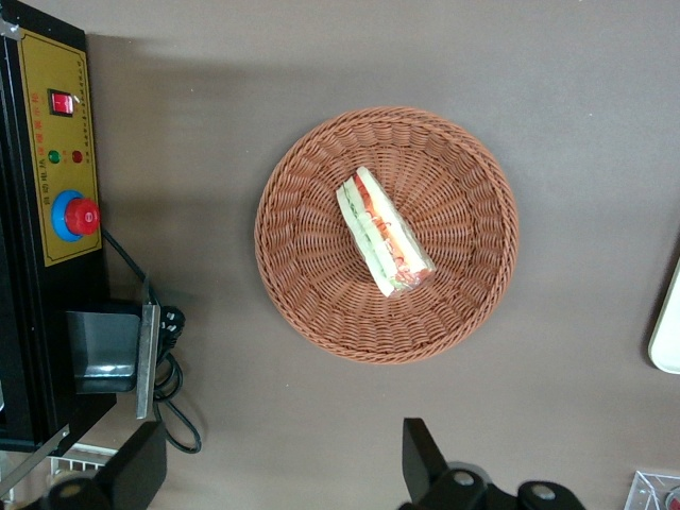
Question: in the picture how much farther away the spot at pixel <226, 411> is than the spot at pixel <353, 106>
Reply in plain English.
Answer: Roughly 11.0 centimetres.

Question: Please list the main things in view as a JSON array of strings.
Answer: ["round wicker basket", "wrapped sandwich", "black machine with yellow control panel", "black cable", "black gripper parts", "white object at the right edge"]

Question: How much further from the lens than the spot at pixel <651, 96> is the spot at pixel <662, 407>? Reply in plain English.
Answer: 8.8 centimetres farther.

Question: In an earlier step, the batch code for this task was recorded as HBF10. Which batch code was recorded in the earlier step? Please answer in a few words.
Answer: Batch code HBF10

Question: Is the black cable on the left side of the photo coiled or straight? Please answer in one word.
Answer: Coiled

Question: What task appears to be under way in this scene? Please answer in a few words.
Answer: Picking or placing a wrapped sandwich

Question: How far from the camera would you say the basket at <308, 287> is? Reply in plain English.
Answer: Somewhere near 52.3 centimetres.

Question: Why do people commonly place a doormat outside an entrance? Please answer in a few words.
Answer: To wipe dirt off shoes

